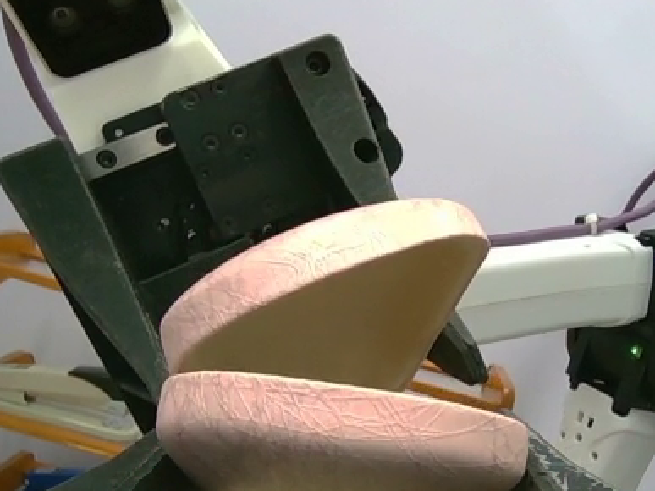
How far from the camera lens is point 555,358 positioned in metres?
0.752

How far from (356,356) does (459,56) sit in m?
0.681

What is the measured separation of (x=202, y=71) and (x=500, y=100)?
581 millimetres

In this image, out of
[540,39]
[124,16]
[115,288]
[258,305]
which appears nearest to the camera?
[258,305]

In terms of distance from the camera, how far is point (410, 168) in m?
0.764

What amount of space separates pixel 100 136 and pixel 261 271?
137 mm

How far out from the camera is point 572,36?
0.739 meters

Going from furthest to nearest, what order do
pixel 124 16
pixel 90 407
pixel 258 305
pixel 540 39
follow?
pixel 540 39
pixel 90 407
pixel 124 16
pixel 258 305

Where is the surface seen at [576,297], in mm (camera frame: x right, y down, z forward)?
(149, 30, 381)

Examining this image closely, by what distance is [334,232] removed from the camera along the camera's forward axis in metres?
0.111

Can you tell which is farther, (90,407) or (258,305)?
(90,407)

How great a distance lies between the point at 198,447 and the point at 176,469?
16 mm

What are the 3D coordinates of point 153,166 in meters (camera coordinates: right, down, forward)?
(-0.056, -0.025, 0.223)

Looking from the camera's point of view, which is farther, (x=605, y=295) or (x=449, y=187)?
(x=449, y=187)

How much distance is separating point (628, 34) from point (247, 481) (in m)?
0.776

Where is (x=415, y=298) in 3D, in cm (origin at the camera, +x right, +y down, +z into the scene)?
(1.6, 1.0, 11.9)

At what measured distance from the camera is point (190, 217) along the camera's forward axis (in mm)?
229

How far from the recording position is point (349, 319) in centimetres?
11.5

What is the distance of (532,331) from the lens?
0.376 meters

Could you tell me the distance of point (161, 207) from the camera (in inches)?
8.90

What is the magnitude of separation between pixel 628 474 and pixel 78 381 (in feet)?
1.556

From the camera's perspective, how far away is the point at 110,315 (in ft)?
0.601

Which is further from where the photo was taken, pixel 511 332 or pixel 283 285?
pixel 511 332
